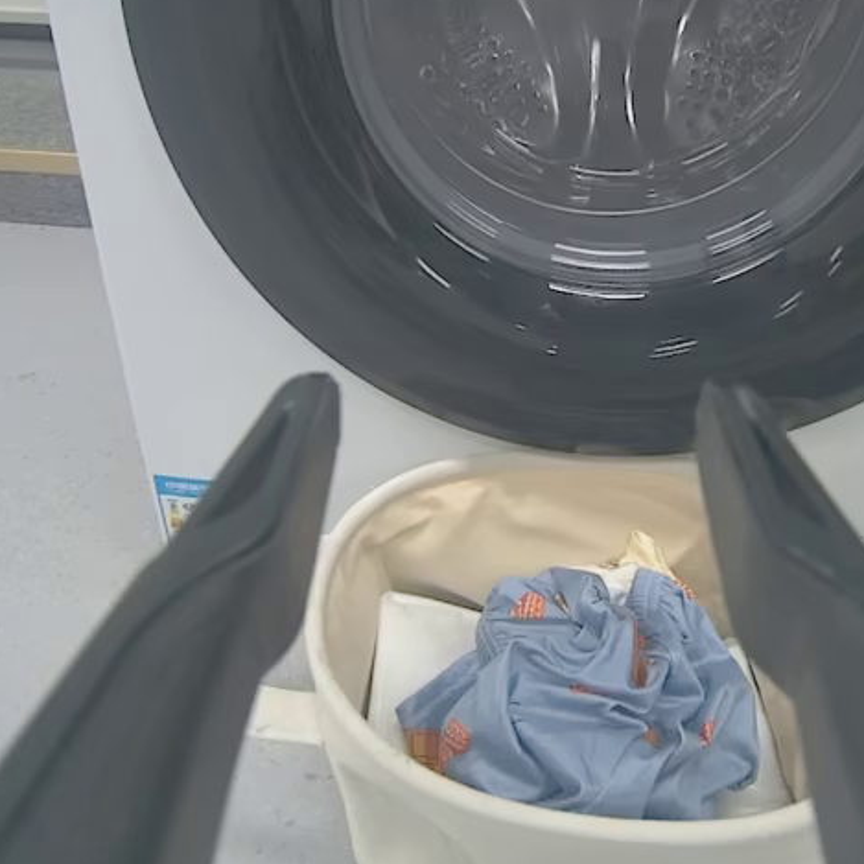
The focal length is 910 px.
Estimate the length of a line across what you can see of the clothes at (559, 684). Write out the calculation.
True size ~ 17.8 cm
Edges: (439, 673), (758, 704)
Apparent size = sqrt((758 - 439)**2 + (704 - 673)**2) = 321 px
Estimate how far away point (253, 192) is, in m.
0.477
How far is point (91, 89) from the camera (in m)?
0.488
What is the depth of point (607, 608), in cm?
50.2
